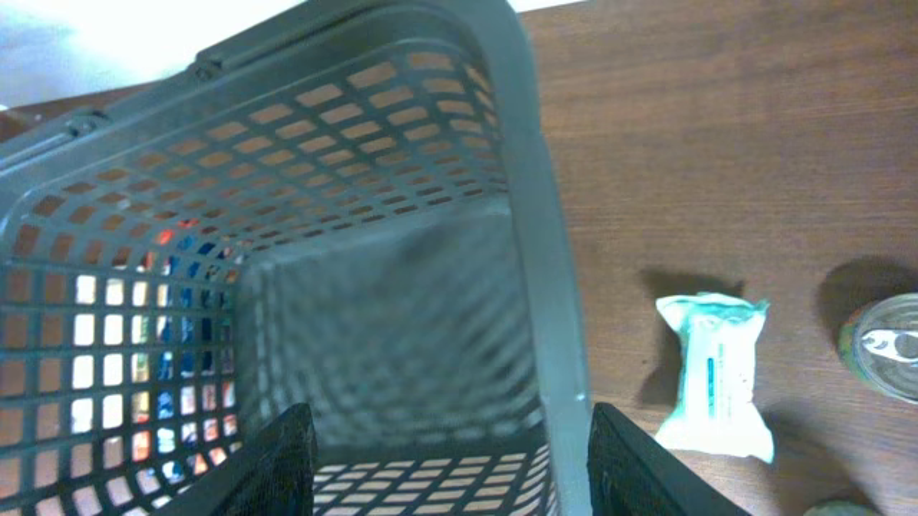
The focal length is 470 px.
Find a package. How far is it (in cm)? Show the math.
Position in the image: (715, 424)
Opposite edges: (714, 453), (715, 294)
Size in the image = sqrt((715 - 714)^2 + (453 - 294)^2) = 159 px
True size ≈ 12.1 cm
Distance = focal length * true size / size in the image = 470 * 12.1 / 159 = 35.8 cm
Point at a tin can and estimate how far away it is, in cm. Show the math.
Position in the image: (878, 337)
Opposite edges: (878, 303), (878, 389)
Size in the image = 389 - 303 = 86 px
True size ≈ 6.0 cm
Distance = focal length * true size / size in the image = 470 * 6.0 / 86 = 32.8 cm
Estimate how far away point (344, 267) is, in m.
0.497
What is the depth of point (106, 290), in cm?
41.4
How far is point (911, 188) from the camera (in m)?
0.355
